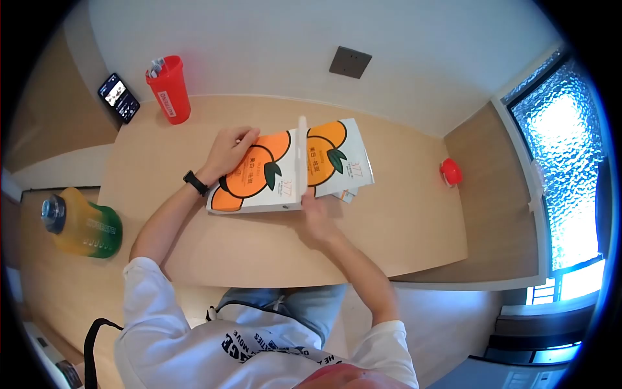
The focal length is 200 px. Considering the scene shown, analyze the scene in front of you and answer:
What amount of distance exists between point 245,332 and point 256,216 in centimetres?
25.3

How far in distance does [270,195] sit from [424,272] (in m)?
0.624

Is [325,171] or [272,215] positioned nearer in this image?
[325,171]

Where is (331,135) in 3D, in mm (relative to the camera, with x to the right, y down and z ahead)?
(45, -124, 329)

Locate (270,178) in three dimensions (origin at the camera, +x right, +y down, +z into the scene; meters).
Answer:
(-0.061, -0.051, 0.343)

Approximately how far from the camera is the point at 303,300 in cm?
57.1

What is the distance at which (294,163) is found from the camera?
333 millimetres

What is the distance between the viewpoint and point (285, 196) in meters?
0.326

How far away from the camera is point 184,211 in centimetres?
33.3

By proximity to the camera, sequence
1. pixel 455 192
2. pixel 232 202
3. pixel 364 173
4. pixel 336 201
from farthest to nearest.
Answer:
pixel 455 192 > pixel 336 201 > pixel 232 202 > pixel 364 173

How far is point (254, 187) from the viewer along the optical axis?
0.346 m

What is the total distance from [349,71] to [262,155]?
32.2cm

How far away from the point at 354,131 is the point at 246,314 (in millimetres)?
522

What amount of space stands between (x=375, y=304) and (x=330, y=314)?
25.3 centimetres

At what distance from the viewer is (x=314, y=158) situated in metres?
0.333

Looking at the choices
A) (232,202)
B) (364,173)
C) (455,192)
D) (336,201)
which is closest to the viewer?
(364,173)

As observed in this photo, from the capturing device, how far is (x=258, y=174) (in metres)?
0.352

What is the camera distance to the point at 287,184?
12.95 inches

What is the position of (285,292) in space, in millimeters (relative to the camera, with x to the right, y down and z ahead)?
(-74, 318, 692)

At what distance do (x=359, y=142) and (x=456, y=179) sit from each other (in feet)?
1.804

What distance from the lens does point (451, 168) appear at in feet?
1.914

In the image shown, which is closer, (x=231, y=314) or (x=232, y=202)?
(x=232, y=202)
